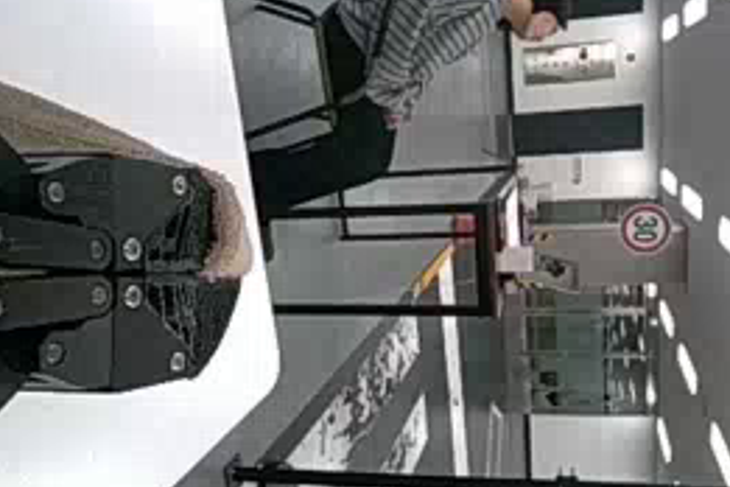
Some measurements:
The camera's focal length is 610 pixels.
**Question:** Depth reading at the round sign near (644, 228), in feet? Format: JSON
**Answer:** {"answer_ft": 18.0}

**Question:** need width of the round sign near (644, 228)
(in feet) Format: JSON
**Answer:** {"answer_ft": 1.5}

